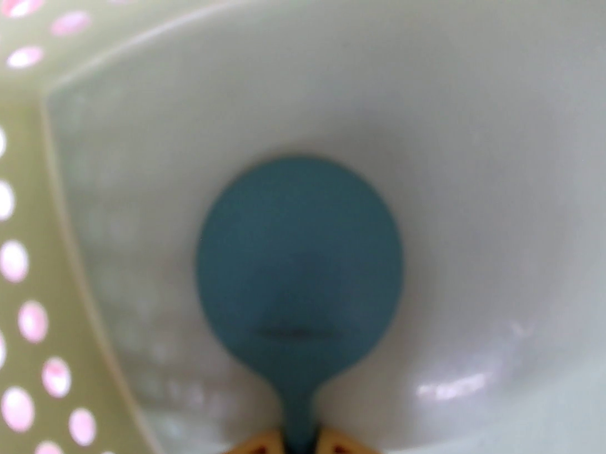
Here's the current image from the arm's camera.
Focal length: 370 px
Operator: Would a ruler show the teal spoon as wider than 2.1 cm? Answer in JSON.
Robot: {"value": true}
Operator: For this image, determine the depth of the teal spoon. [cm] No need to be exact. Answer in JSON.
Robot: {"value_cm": 7}
